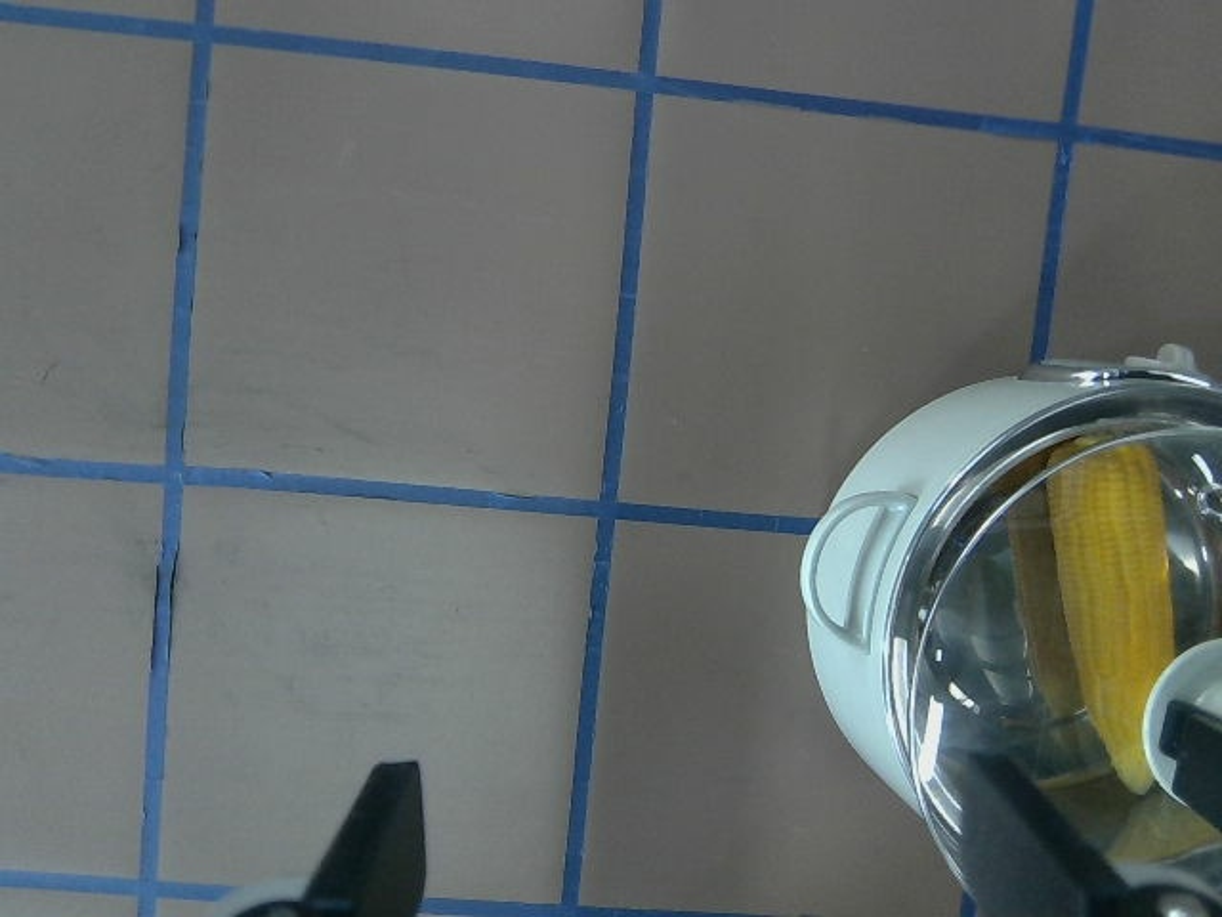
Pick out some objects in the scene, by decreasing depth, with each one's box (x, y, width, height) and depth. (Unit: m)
1. yellow corn cob: [1046, 445, 128, 348]; 0.428 m
2. white pot: [800, 346, 422, 464]; 0.400 m

